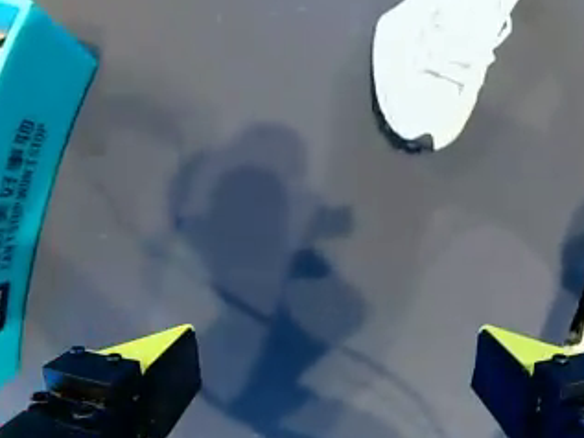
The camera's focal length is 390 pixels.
Prompt: Compare the depth of the shoe at x=448, y=28 and the surface at x=113, y=135. Which is farther?
Response: The surface at x=113, y=135

Prompt: the depth at the surface at x=479, y=302? I need it in centimetres.
Response: 39.4 centimeters

Prompt: the depth at the surface at x=415, y=45? I need it in centimetres.
Response: 30.5 centimeters

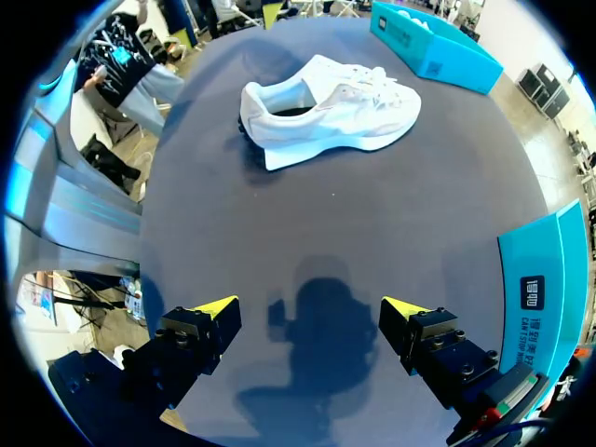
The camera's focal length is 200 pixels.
Prompt: Compare the depth of the sneaker at x=326, y=112 and the surface at x=148, y=247. Which is farther?
Response: The surface at x=148, y=247

Prompt: the depth at the surface at x=408, y=361? I need it in centimetres.
Response: 6.4 centimeters

Prompt: the depth at the surface at x=357, y=221? I need it in centimetres.
Response: 25.1 centimeters

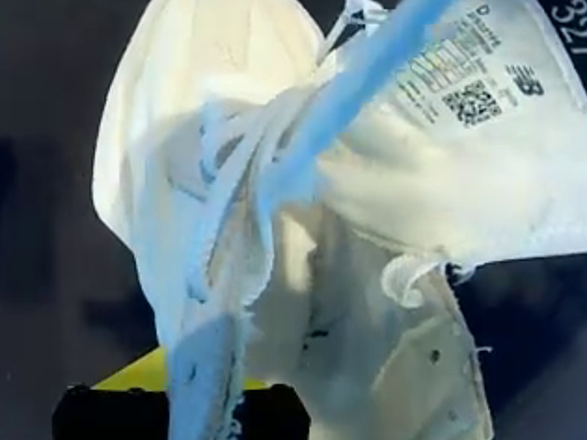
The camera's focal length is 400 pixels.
Prompt: the depth at the surface at x=75, y=310? I need it in centimetres.
Response: 21.2 centimeters

Prompt: the depth at the surface at x=4, y=66? I need it in centimetres.
Response: 21.2 centimeters

